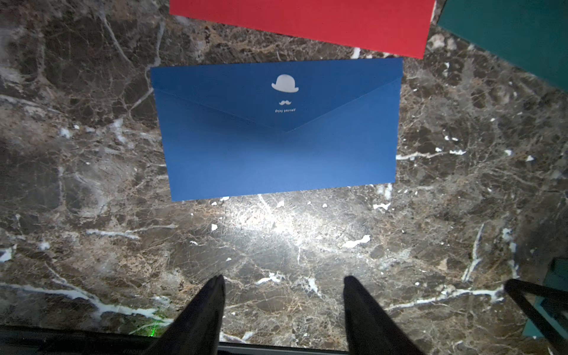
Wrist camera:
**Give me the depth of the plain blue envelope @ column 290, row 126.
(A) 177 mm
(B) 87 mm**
(A)

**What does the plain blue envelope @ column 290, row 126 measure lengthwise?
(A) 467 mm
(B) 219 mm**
(B)

